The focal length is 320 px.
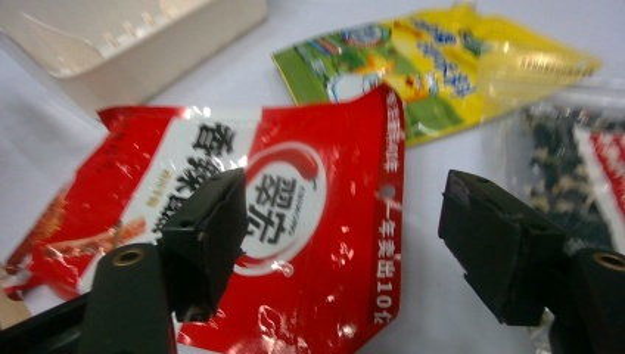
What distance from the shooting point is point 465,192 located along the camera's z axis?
0.085 meters

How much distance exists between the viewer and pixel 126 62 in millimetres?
247

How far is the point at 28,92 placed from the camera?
0.321m

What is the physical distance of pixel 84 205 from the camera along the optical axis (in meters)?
0.186

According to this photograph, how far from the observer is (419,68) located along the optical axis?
232 millimetres

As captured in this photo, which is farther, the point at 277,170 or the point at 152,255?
the point at 277,170

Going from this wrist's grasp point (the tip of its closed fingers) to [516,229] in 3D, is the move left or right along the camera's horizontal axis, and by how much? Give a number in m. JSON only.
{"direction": "right", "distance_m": 0.034}

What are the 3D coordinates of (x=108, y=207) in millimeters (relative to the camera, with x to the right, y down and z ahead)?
(-119, 18, 187)

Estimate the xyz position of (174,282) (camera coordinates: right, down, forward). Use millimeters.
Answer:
(-31, 24, 71)

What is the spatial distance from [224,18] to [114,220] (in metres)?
0.217

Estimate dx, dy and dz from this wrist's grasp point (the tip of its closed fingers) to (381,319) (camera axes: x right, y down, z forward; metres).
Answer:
(0.018, 0.048, 0.010)

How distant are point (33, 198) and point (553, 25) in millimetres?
442

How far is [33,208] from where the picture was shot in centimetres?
22.2

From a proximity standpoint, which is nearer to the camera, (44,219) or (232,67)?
(44,219)

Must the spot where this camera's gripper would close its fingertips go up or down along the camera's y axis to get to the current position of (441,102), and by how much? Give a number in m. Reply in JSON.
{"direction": "up", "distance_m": 0.057}

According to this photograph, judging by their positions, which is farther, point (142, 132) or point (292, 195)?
point (142, 132)

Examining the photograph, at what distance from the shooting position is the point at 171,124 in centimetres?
22.2

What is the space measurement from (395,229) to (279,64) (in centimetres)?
17.8

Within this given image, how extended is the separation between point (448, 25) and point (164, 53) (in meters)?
0.244

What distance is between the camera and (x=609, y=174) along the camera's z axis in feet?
0.487

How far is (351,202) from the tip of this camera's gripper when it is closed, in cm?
5.2

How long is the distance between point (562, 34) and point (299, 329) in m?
0.316

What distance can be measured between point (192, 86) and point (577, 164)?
28.4 centimetres

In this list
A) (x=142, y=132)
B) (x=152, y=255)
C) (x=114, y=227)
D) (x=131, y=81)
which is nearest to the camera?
(x=152, y=255)

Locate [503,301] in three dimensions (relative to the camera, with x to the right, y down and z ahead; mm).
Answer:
(42, 28, 70)

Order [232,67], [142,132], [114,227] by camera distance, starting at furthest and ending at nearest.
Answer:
1. [232,67]
2. [142,132]
3. [114,227]

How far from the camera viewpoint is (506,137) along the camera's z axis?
0.633 feet
